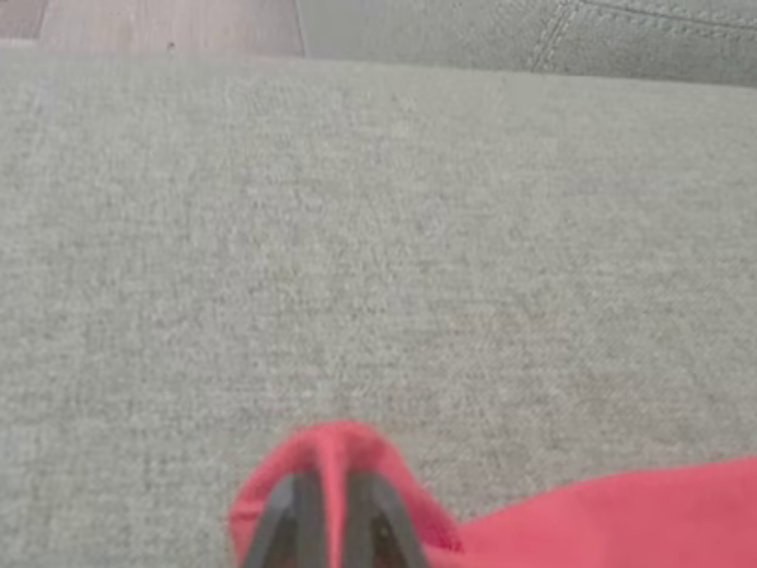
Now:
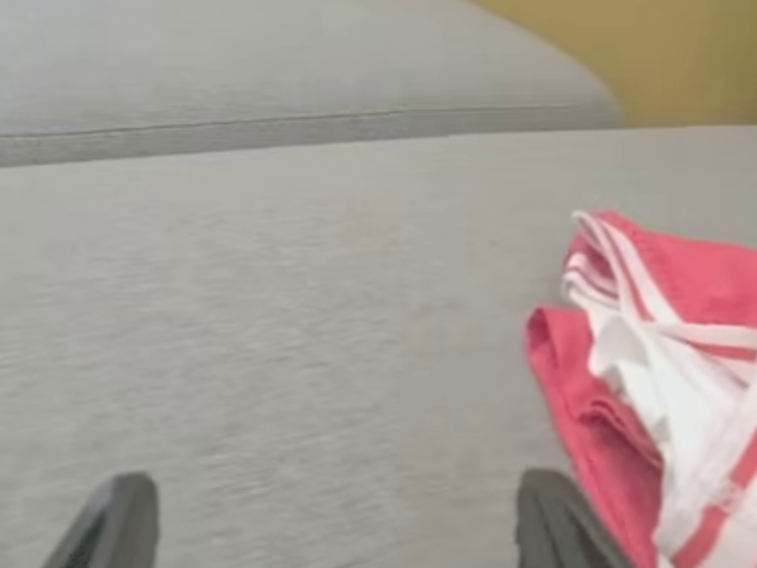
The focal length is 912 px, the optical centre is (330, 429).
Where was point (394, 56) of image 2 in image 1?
out of view
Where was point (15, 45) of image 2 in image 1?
out of view
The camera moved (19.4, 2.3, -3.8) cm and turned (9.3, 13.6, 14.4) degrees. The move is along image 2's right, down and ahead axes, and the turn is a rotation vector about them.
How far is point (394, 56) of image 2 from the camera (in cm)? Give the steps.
In image 1: out of view, so can't triangulate
Depth ~ 60.1 cm
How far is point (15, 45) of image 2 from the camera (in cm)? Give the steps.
In image 1: out of view, so can't triangulate
Depth ~ 52.8 cm
